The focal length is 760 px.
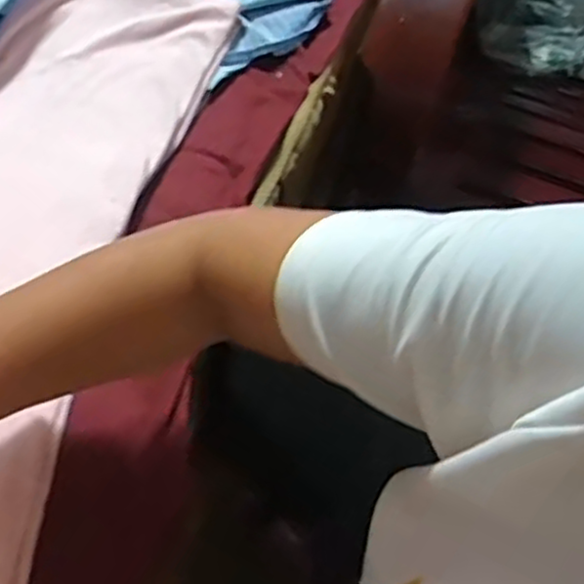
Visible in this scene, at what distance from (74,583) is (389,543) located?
1.350ft

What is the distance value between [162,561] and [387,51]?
1.567 feet

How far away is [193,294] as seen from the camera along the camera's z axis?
15.63 inches

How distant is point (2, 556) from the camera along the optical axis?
42.7cm

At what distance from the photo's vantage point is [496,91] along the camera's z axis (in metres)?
0.91

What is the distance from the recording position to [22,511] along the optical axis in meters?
0.44

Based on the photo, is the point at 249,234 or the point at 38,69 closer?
the point at 249,234

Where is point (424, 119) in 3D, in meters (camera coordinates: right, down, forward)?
(0.114, -0.151, 0.673)

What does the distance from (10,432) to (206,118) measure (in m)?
0.31

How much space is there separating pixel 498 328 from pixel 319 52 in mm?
499

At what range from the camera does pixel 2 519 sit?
43.4cm

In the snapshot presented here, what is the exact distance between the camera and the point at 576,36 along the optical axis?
0.94m

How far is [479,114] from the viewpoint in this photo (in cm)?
85.4

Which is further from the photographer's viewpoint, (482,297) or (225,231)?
(225,231)

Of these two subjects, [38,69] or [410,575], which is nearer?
[410,575]

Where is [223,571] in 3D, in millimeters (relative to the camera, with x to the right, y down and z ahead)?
(-62, 250, 689)

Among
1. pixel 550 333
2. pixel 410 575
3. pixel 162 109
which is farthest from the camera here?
pixel 162 109

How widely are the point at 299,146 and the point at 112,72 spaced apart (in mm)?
177

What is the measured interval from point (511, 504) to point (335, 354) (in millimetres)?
106

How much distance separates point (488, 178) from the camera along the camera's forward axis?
837mm

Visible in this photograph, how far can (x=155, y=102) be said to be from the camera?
628mm

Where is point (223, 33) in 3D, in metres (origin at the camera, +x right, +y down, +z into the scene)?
(-0.061, -0.228, 0.662)

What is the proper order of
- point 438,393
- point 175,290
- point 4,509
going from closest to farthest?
point 438,393, point 175,290, point 4,509
